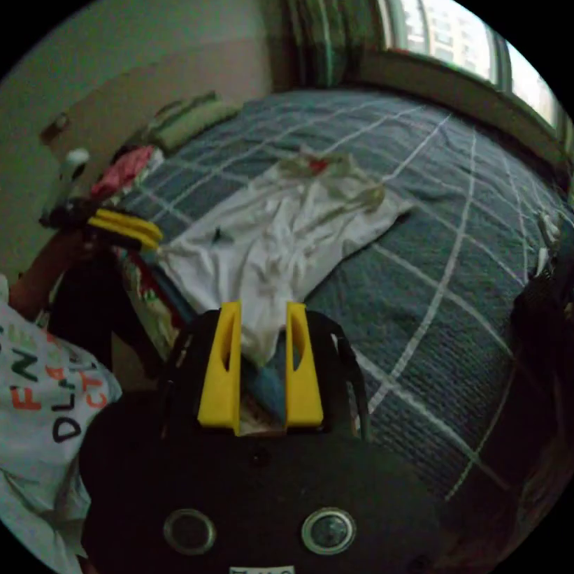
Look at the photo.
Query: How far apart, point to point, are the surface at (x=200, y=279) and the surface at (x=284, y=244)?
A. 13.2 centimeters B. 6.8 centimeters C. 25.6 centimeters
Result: A.
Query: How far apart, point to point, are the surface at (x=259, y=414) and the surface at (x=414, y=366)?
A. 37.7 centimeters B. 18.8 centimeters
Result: B.
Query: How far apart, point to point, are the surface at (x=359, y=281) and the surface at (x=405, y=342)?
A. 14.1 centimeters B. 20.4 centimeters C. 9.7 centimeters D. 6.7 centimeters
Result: C.
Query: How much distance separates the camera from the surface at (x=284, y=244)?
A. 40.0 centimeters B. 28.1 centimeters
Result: B.
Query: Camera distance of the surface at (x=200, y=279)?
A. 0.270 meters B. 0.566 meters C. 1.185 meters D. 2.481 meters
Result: A.
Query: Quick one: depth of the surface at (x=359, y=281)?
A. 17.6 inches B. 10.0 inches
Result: B.
